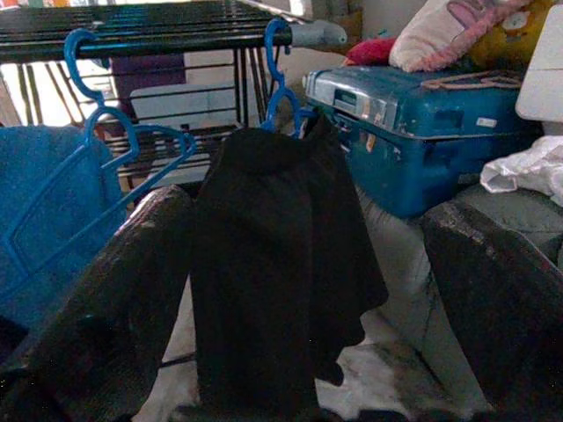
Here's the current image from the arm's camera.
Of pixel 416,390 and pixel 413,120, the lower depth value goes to pixel 413,120.
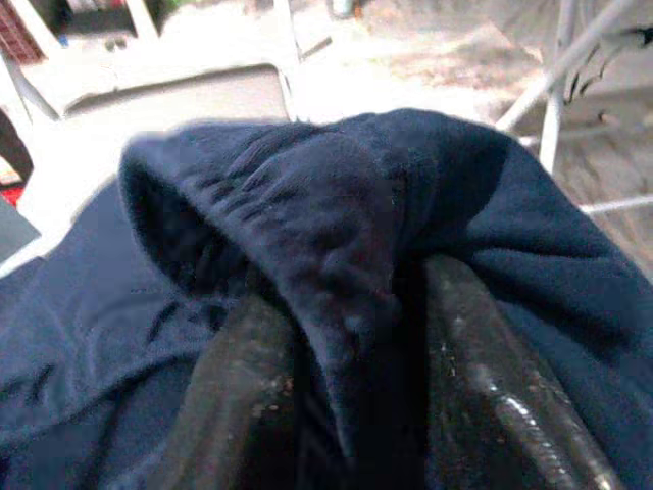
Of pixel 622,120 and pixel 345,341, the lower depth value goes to pixel 345,341.
